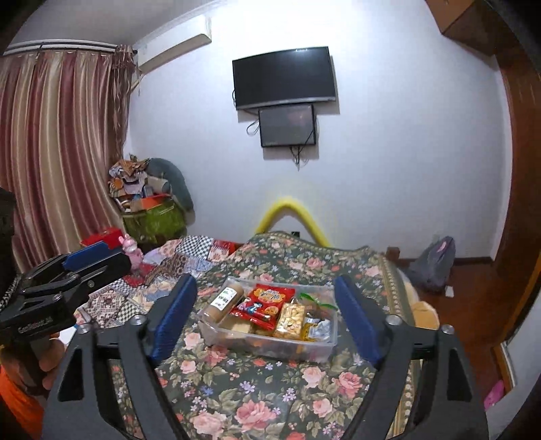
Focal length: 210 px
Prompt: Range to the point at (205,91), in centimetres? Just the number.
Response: 144.7

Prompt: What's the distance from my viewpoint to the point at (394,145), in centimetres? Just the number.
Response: 119.1

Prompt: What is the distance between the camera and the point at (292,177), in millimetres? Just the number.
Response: 1516

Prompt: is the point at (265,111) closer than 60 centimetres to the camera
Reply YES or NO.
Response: NO.

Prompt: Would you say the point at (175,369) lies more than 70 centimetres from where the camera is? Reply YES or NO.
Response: NO.

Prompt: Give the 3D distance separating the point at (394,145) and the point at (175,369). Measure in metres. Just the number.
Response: 1.631

